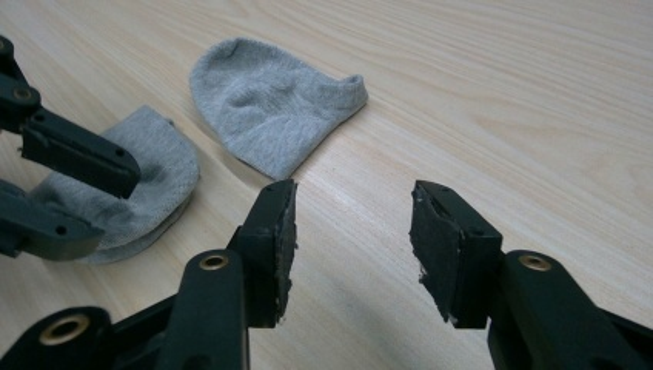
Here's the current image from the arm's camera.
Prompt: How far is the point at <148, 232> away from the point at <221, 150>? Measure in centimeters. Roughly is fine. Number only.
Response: 6

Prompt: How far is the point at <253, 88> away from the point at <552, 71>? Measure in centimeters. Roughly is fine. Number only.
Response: 19

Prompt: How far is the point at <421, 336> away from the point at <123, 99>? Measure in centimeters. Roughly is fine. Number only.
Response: 23

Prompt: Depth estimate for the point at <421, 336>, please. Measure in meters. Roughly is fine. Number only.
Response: 0.13

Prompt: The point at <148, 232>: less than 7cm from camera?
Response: no

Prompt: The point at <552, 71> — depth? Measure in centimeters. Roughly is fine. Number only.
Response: 21

